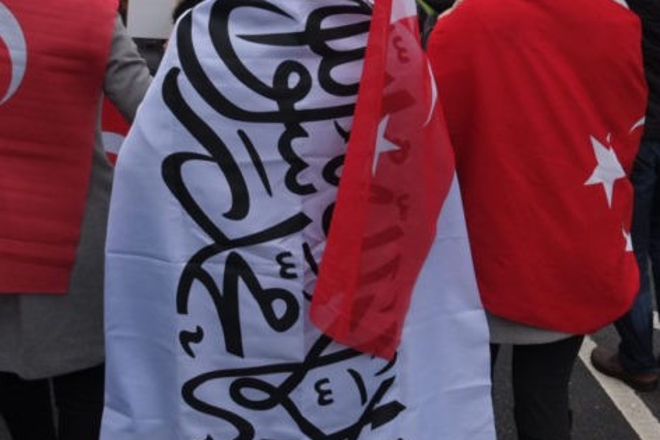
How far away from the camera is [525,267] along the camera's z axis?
217cm

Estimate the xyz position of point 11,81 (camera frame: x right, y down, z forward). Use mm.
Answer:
(-782, -340, 2073)

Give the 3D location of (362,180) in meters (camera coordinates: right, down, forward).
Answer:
(0.06, -0.07, 1.60)

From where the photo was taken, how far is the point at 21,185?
2.13m

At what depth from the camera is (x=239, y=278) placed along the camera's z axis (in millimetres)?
1663

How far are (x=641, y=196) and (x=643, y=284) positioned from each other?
0.37 metres

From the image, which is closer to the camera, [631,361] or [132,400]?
[132,400]

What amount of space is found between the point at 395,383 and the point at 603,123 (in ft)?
2.97

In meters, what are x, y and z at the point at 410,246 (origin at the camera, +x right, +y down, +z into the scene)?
(0.15, 0.05, 1.74)

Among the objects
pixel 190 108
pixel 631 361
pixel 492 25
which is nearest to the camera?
pixel 190 108

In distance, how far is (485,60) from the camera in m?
2.12

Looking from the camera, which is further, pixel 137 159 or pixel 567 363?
pixel 567 363

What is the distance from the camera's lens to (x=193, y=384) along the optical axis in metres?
1.70

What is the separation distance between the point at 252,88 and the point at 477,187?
29.6 inches

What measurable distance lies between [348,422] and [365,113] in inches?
24.2

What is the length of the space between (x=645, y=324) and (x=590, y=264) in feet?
5.26

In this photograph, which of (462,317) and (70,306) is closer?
(462,317)

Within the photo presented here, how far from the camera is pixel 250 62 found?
5.34 feet

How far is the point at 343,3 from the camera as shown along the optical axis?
167cm

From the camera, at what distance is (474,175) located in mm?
2168

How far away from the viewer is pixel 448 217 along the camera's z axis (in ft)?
6.02

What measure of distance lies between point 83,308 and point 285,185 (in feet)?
2.74

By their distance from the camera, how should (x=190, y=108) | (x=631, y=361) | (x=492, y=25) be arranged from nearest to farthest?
(x=190, y=108), (x=492, y=25), (x=631, y=361)
